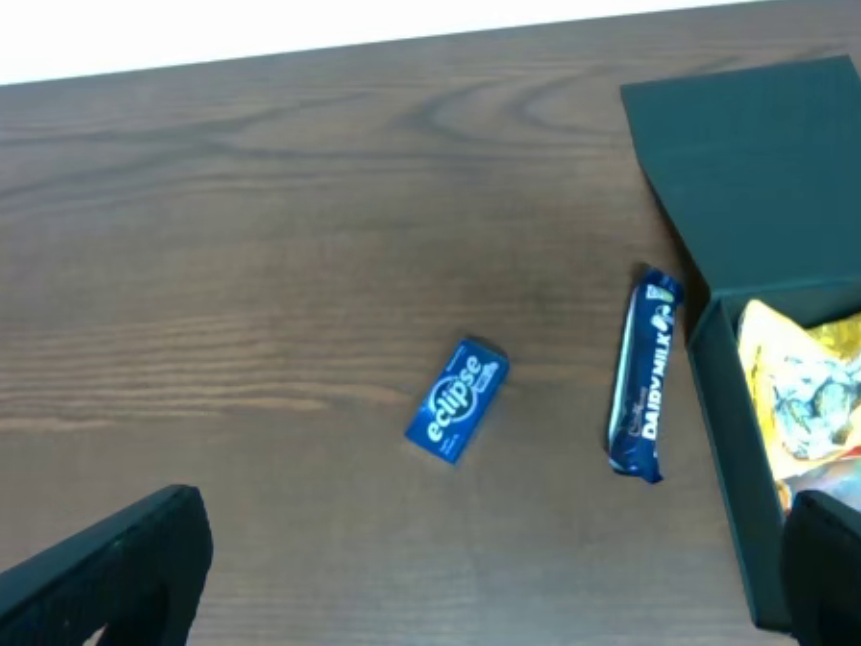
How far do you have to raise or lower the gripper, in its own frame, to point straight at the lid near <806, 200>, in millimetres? 58 millimetres down
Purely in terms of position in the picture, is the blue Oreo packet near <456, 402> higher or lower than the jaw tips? Higher
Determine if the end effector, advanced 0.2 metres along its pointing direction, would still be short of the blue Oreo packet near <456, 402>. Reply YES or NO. YES
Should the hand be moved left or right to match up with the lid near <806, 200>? Right
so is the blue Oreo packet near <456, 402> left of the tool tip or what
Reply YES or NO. YES
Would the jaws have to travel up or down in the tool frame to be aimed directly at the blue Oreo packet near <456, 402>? Down
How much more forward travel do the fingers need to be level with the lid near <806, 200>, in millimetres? Approximately 357 millimetres
